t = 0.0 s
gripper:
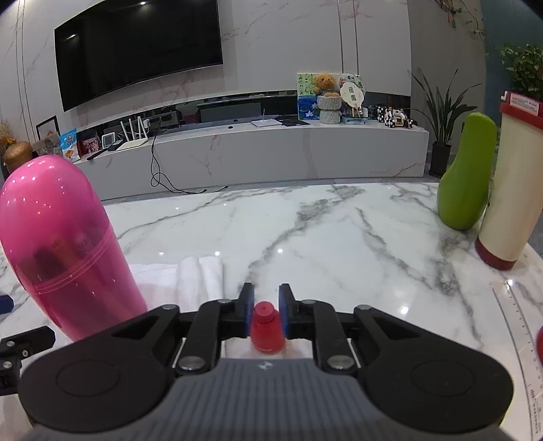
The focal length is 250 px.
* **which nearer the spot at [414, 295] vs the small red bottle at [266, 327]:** The small red bottle at [266, 327].
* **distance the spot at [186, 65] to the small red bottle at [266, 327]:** 59 in.
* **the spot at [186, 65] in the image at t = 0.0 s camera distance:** 47 in.
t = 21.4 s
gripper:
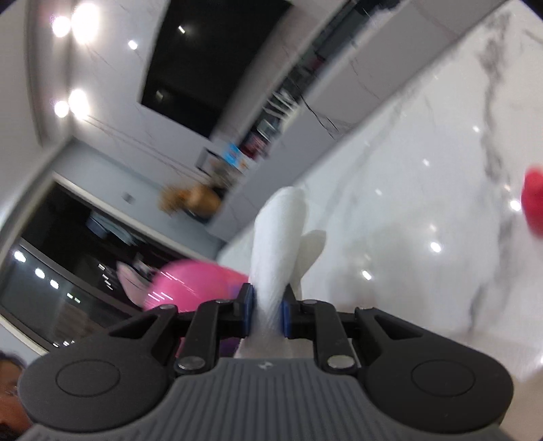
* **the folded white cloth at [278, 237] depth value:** 5 in.
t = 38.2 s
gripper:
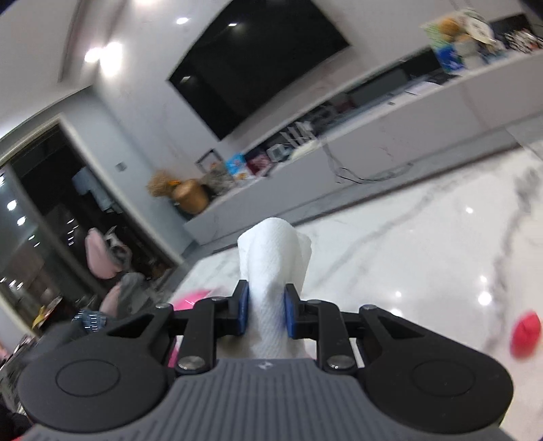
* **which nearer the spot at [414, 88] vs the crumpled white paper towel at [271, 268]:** The crumpled white paper towel at [271, 268].
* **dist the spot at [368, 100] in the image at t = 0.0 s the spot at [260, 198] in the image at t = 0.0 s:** 56 in.
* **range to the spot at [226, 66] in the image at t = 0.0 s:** 50 in.
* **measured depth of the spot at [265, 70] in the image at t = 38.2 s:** 53 in.
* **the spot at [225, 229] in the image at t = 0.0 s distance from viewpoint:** 12 in.
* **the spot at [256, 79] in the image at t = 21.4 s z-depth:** 57 in.
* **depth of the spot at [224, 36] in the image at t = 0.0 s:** 46 in.
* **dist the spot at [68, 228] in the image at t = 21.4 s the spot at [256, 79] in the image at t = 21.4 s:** 114 in.
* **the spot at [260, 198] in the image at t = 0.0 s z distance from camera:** 15 in.
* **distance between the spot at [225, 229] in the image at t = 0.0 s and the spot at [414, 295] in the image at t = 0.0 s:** 9 in.
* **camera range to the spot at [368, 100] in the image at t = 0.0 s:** 54 in.
